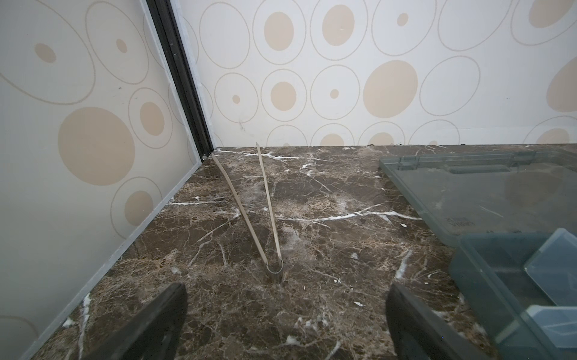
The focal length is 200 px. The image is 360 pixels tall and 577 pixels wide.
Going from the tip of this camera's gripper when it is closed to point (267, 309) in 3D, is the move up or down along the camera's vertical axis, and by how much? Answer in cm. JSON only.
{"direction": "down", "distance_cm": 6.6}

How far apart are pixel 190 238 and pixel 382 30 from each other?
46.3 centimetres

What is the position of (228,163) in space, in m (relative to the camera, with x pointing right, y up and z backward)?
(-0.121, 0.031, -0.428)

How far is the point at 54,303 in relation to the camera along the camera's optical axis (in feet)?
0.80

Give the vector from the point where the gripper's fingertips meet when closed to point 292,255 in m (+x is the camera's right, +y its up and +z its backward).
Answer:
(0.009, -0.033, -0.146)

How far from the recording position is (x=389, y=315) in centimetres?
9.1

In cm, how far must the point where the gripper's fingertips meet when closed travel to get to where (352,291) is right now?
13.8

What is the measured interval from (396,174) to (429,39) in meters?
0.24

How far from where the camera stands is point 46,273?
0.773ft

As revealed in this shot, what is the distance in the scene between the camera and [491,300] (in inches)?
6.05

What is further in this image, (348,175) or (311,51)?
(311,51)

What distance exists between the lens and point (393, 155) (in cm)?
40.3

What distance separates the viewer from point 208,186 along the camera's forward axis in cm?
36.8

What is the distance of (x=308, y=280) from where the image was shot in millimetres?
214

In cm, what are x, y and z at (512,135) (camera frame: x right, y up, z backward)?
(48.3, 8.8, -43.0)

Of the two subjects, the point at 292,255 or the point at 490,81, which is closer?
the point at 292,255

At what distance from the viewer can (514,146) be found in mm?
413

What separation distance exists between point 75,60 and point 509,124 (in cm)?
75.9

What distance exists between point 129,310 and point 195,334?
0.08m

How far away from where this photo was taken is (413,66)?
1.297ft

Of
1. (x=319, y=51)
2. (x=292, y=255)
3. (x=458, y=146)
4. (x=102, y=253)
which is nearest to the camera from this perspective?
(x=292, y=255)

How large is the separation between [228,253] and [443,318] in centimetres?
22.2

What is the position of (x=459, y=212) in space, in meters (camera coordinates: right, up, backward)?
(0.229, -0.041, -0.268)

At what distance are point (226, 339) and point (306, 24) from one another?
46.4 centimetres

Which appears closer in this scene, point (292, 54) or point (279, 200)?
point (279, 200)

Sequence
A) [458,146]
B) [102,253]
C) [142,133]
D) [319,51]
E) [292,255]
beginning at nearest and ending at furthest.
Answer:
[292,255] → [102,253] → [142,133] → [319,51] → [458,146]

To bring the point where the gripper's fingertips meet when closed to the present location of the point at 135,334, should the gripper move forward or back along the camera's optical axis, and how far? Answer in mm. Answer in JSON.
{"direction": "back", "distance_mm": 30}
